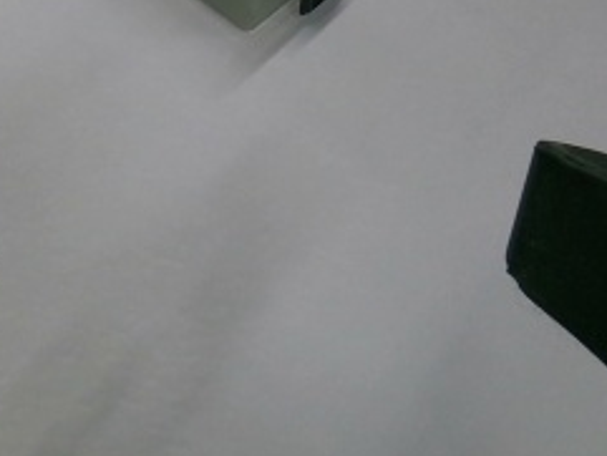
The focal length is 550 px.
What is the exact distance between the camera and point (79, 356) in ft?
0.53

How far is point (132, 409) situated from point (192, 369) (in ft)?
0.07

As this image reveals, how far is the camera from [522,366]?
0.636 ft

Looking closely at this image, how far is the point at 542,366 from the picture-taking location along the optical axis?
0.20 m

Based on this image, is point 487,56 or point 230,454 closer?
point 230,454

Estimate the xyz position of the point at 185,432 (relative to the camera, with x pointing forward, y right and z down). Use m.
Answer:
(0.159, -0.035, 0.060)

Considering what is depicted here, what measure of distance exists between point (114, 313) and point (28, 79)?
9.8 cm

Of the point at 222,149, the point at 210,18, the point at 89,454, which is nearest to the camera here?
the point at 89,454

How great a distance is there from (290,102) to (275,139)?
19 mm

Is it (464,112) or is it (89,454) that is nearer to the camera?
(89,454)

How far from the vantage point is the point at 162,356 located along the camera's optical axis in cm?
16.6

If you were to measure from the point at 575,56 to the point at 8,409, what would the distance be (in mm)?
263

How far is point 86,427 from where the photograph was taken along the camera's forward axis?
0.15m

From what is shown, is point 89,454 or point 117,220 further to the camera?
point 117,220

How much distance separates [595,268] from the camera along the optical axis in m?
0.08

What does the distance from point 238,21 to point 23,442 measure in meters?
0.17

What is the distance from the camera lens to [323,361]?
7.01 inches

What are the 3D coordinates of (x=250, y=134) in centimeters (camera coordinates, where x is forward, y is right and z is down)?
(20.5, -2.0, -3.5)

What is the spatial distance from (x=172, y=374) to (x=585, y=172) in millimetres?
126

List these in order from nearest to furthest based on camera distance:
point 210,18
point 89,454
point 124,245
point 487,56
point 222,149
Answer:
1. point 89,454
2. point 124,245
3. point 222,149
4. point 210,18
5. point 487,56

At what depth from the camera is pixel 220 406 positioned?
0.17 metres

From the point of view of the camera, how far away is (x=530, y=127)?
0.774 feet

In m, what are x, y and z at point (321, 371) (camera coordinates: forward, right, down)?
(0.177, 0.005, 0.045)
